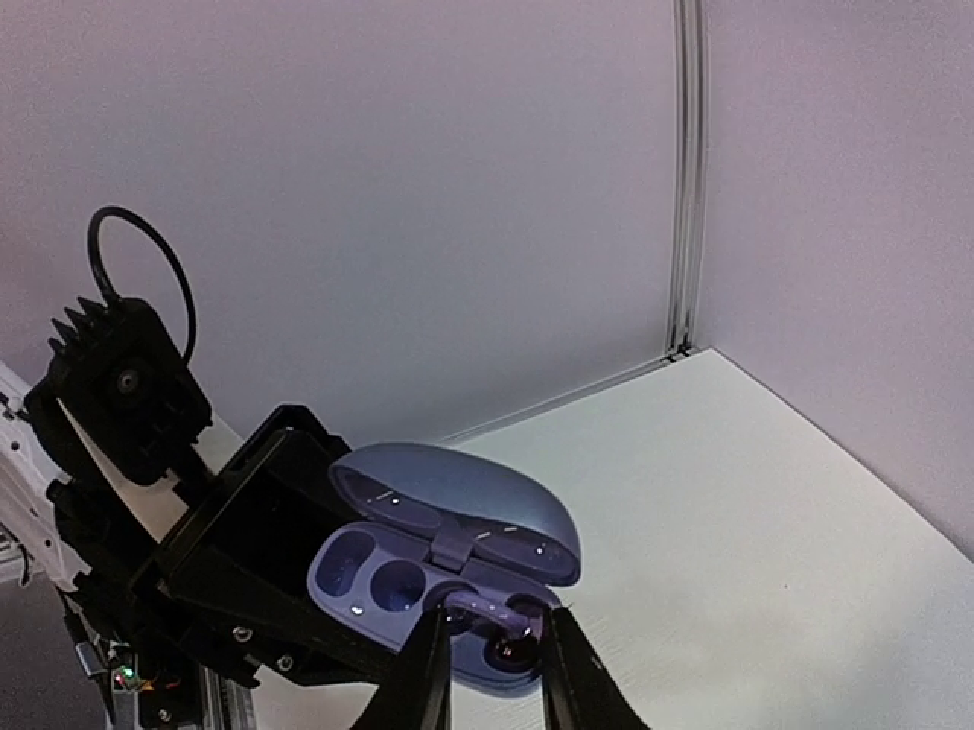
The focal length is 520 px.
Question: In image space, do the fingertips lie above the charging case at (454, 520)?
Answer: No.

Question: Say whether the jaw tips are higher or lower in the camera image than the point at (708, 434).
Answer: The jaw tips are lower in the camera image.

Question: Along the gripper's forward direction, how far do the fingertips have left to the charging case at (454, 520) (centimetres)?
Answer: 2 centimetres more.

